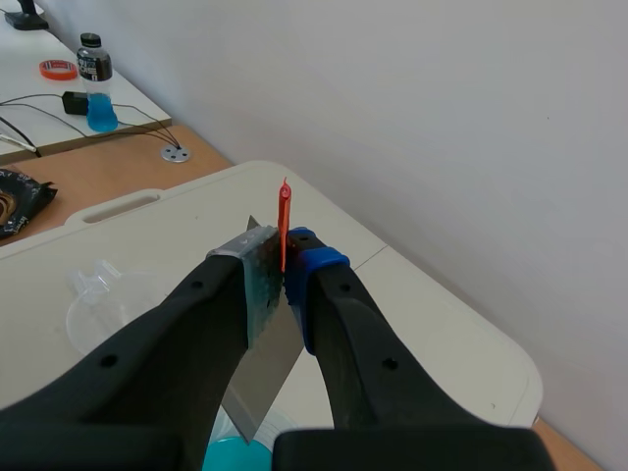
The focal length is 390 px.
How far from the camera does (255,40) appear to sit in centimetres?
77.9

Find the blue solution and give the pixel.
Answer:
(234, 457)

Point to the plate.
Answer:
(258,391)

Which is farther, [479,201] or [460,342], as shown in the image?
[479,201]

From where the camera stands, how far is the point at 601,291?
1.804ft

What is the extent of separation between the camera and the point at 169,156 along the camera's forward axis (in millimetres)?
971

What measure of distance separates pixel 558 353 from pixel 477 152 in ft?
1.195

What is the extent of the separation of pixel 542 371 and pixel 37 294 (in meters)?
0.758

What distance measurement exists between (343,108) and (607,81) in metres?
0.398

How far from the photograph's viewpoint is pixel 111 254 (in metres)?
0.457

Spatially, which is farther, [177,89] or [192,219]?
[177,89]

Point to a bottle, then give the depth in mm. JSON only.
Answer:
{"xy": [97, 90], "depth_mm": 919}

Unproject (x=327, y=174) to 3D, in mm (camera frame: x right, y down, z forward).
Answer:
(16, -123, 805)

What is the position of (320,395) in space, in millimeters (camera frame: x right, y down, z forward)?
(1, 170, 399)

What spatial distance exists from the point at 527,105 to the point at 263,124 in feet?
1.786

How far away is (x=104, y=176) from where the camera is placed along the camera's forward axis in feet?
2.828

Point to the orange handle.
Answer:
(285,228)

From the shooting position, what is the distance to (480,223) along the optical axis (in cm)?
62.8

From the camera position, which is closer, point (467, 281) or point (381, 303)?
point (381, 303)

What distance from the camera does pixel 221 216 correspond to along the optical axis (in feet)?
1.807

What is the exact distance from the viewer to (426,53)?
57.2cm
